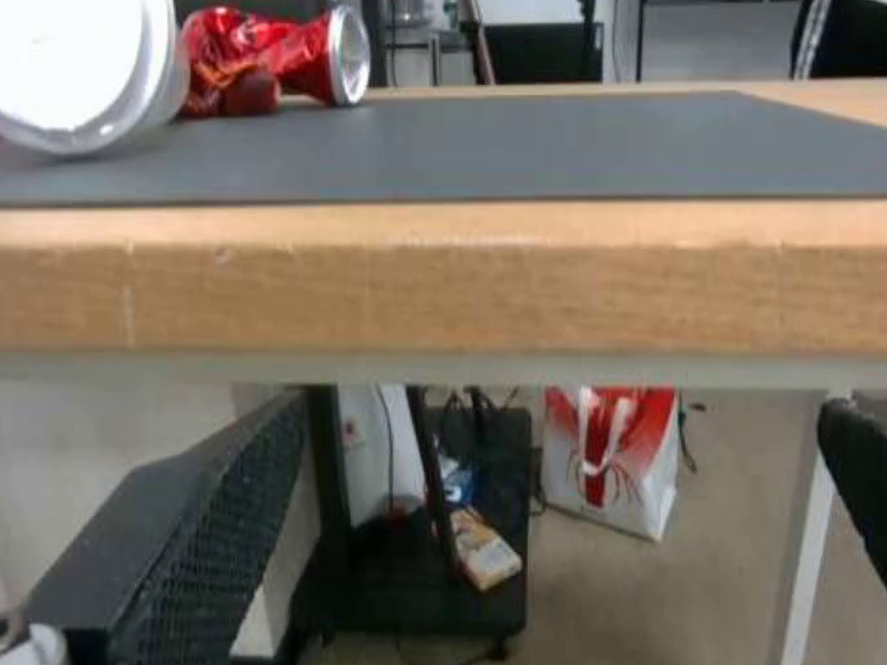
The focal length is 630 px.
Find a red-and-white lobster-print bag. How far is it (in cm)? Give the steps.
Pixel: (609, 438)
Edges: (543, 460), (677, 465)
Apparent size = sqrt((677 - 543)^2 + (465 - 460)^2) = 134 px
Actual size ≈ 30.1 cm
Distance = focal length * actual size / apparent size = 630 * 30.1 / 134 = 141.5 cm
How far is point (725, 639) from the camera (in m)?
1.160
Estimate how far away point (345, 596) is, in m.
1.138
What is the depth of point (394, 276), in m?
0.140
